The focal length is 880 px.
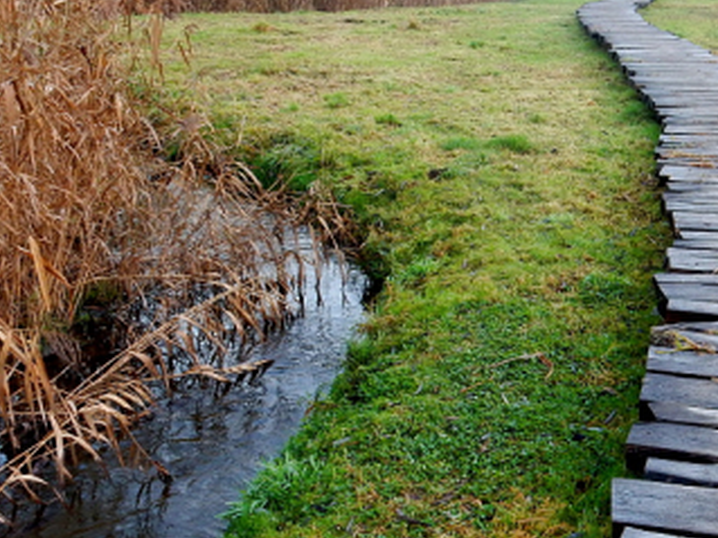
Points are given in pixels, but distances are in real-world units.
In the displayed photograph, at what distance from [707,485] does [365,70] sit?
6324 millimetres

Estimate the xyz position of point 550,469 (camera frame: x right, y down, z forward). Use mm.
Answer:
(538, 562, 2431)

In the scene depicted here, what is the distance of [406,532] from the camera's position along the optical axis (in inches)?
88.6

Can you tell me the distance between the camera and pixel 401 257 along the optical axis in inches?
165

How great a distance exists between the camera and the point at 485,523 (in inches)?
88.5

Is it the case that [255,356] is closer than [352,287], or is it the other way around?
[255,356]

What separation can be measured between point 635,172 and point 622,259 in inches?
52.9

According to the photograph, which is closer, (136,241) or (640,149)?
(136,241)

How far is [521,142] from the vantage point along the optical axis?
214 inches

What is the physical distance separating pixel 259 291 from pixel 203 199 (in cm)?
58

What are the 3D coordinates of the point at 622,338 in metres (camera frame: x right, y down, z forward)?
(0.94, 0.25, 3.07)

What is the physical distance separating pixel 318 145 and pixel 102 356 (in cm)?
231

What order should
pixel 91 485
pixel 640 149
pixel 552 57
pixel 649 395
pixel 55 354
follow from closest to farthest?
pixel 649 395
pixel 91 485
pixel 55 354
pixel 640 149
pixel 552 57

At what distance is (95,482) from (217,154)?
194cm

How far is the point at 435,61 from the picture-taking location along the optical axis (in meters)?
8.37

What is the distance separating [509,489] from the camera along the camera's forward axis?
2365 mm

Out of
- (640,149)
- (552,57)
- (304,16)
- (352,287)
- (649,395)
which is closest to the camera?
(649,395)

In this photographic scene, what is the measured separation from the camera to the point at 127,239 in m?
3.69

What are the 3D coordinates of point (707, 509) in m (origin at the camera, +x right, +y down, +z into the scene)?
(0.75, 0.52, 1.81)

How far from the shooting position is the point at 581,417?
264cm

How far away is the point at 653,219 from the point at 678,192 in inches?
8.0

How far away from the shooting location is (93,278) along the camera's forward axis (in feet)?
11.1

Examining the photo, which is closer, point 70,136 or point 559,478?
point 559,478
